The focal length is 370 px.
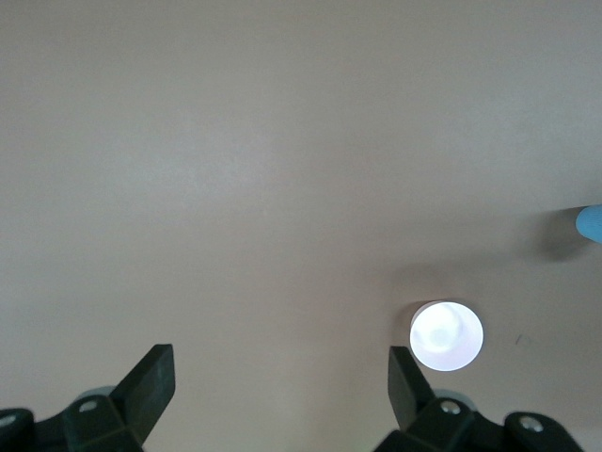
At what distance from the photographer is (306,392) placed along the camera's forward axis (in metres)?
0.656

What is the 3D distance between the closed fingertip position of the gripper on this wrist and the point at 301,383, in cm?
53.5

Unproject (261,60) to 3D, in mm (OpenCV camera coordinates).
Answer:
(-70, -275, 591)

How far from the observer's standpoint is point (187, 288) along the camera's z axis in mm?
646

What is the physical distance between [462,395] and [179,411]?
1.695 ft

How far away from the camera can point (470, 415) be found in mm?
99

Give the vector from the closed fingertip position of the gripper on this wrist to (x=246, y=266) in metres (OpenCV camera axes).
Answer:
(-0.089, 0.000, 0.470)

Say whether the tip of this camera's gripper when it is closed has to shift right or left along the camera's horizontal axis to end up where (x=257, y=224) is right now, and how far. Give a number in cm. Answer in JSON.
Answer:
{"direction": "left", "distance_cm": 6.9}

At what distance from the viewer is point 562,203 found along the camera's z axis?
1.931ft

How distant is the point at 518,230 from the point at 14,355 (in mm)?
936

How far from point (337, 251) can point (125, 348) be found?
42.9 centimetres

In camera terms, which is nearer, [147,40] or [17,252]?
[147,40]

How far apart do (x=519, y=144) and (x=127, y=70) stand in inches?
25.82

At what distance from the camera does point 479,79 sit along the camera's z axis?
1.879ft

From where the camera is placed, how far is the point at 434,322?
60.9 centimetres

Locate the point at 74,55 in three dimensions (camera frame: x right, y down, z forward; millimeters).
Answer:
(-385, -294, 607)

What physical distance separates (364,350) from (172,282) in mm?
361

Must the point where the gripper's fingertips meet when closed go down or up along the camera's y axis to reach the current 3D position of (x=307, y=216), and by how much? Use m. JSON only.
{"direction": "up", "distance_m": 0.086}

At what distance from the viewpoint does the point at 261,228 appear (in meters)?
0.625

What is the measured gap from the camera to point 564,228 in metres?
0.593

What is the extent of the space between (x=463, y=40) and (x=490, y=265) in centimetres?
36.5

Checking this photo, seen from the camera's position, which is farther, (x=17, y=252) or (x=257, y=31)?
(x=17, y=252)

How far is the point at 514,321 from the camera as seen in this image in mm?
618

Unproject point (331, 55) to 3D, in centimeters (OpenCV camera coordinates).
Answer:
(4.4, -28.1, 58.3)

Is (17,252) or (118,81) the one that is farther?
(17,252)
